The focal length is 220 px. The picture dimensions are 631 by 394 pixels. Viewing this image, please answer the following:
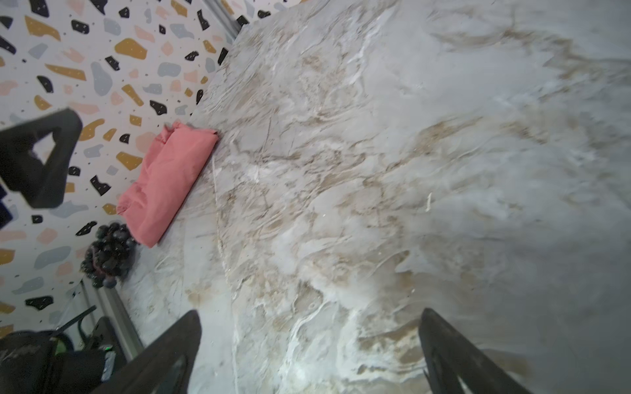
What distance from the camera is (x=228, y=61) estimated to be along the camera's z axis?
614 millimetres

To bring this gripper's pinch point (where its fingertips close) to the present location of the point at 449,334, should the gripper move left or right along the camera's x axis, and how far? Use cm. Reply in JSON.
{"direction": "right", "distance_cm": 4.9}

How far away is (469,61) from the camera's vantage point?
0.242 meters

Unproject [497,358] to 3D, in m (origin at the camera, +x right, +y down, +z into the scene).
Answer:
(0.125, 0.102, 0.147)

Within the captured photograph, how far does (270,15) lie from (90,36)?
40.6cm

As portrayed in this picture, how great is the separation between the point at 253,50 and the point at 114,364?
2.099ft

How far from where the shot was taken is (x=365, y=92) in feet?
0.995

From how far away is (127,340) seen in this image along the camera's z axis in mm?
350

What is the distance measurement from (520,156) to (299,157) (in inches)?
9.20

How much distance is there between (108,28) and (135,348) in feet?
2.044

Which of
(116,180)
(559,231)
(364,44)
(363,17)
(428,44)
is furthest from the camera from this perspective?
(116,180)

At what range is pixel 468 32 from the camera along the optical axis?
25.7cm

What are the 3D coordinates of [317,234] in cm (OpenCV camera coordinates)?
(0.8, 4.2, 25.4)

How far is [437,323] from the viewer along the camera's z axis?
83 millimetres

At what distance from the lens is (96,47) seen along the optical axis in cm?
49.0

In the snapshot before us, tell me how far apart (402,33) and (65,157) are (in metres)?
0.396

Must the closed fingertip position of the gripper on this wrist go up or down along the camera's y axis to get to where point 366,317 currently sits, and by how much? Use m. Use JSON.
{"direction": "down", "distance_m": 0.051}

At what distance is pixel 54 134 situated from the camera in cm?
17.6

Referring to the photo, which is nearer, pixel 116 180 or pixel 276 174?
pixel 276 174

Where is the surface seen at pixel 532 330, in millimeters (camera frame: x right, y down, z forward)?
(145, 83, 144)

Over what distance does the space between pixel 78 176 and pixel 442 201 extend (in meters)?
0.720

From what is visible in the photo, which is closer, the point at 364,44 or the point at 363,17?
the point at 364,44

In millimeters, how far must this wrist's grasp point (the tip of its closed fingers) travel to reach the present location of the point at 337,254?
142

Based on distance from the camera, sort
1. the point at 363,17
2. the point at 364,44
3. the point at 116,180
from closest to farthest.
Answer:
the point at 364,44
the point at 363,17
the point at 116,180

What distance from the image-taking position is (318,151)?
11.98 inches

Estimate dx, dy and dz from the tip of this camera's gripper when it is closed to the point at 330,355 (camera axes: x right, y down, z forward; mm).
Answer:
(19, 84, 104)
